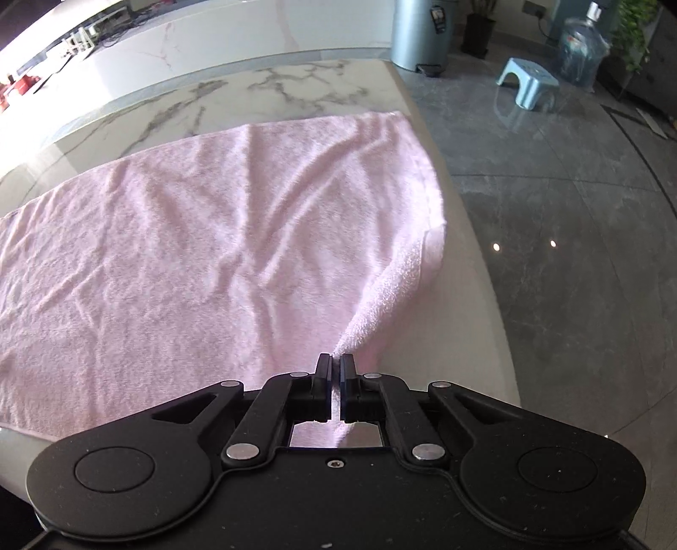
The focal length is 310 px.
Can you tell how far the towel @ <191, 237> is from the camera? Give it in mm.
About 258 mm
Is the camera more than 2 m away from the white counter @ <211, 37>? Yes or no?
No
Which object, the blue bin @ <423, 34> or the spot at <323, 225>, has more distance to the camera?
The blue bin @ <423, 34>
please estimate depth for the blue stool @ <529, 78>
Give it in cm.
About 84.7 cm
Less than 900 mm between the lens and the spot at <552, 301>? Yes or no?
Yes
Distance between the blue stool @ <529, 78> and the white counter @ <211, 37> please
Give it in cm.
About 127.8 cm
